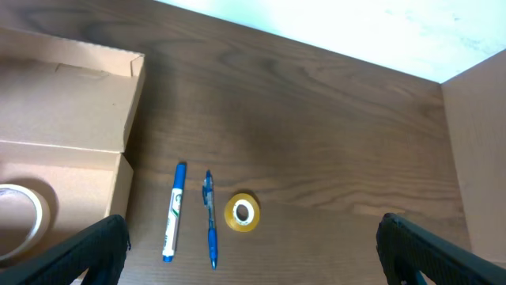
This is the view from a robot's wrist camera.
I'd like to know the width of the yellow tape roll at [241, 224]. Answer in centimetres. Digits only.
5.5

